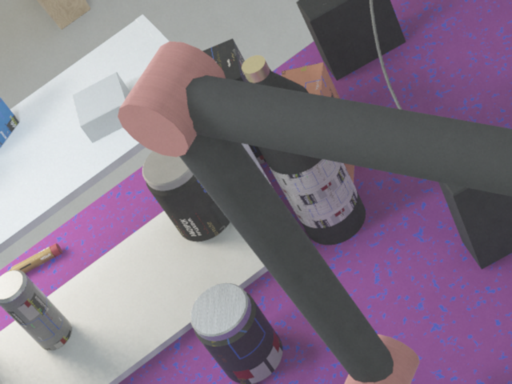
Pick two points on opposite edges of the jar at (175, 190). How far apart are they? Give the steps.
Physical size ~ 14.9 cm
Edges: (148, 155), (212, 237)
Size in the image = sqrt((212 - 148)**2 + (237 - 155)**2) = 104 px
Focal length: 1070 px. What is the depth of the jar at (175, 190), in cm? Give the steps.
Depth = focal length * physical size / size in the image = 1070 * 14.9 / 104 = 153.3 cm
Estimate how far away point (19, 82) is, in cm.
361.2
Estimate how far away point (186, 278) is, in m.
1.509
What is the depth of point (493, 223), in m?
1.294
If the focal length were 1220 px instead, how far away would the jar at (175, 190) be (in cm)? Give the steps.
Depth = focal length * physical size / size in the image = 1220 * 14.9 / 104 = 174.8 cm
